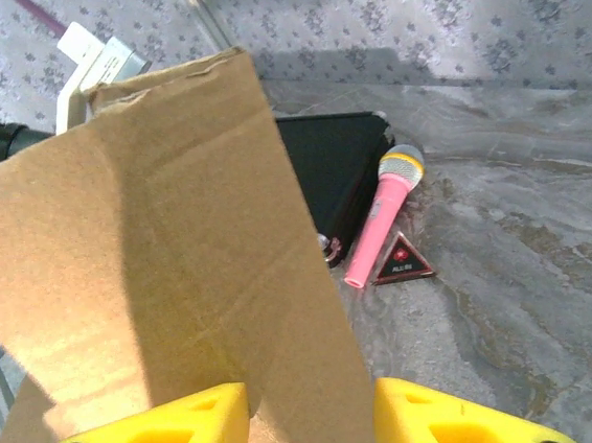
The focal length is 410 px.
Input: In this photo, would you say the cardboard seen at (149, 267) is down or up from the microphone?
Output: down
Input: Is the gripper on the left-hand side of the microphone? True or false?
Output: true
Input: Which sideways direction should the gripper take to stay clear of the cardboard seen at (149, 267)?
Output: right
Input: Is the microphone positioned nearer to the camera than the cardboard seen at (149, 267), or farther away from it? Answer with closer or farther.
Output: farther
